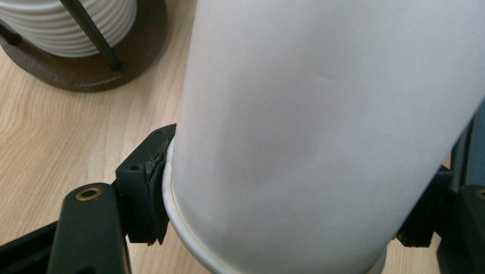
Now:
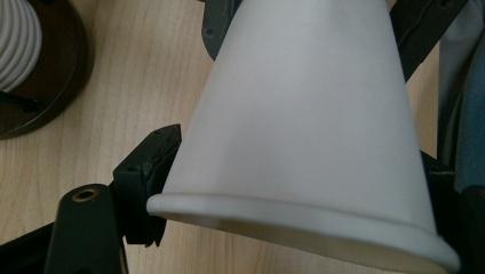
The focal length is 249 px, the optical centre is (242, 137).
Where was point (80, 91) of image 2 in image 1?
[154, 63]
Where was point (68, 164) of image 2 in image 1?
[134, 122]
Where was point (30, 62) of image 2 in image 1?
[125, 30]
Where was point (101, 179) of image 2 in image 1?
hidden
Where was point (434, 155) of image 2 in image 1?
[447, 165]
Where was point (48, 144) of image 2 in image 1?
[120, 102]
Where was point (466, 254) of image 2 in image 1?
on the gripper
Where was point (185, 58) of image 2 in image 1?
hidden
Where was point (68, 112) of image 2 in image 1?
[141, 78]
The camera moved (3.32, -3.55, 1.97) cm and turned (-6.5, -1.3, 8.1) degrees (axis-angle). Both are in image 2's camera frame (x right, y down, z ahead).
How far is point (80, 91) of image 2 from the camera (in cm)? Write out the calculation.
Match in image 1: (154, 63)
Lens distortion: small
Without the rotation = (154, 63) rotated by (6.5, 1.3, -8.1) degrees = (145, 45)
Parallax in x = 145 - 80 = 65 px
Pixels from centre = 145 - 242 = -97 px
Depth = (focal length × move right - pixels from centre × move ahead) / parallax = (249 × 3.32 - (-97) × 1.97) / 65 = (826.68 - (-191.09)) / 65 = 1017.77 / 65 = 15.7 cm
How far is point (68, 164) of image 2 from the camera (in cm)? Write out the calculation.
Match in image 1: (134, 122)
Lens distortion: small
Without the rotation = (134, 122) rotated by (6.5, 1.3, -8.1) degrees = (137, 109)
Parallax in x = 137 - 68 = 69 px
Pixels from centre = 137 - 242 = -105 px
Depth = (focal length × move right - pixels from centre × move ahead) / parallax = (249 × 3.32 - (-105) × 1.97) / 69 = (826.68 - (-206.85)) / 69 = 1033.53 / 69 = 15.0 cm
